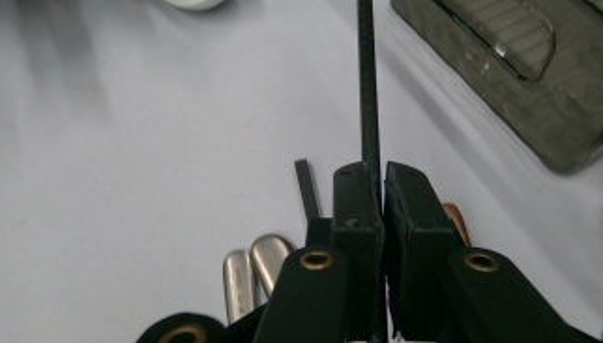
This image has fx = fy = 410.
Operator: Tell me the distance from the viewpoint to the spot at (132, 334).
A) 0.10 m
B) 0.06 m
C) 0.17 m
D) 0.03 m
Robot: C
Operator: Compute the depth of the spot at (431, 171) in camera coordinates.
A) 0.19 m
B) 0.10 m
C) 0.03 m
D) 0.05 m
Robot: A
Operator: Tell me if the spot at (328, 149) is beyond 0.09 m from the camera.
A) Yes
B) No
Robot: A
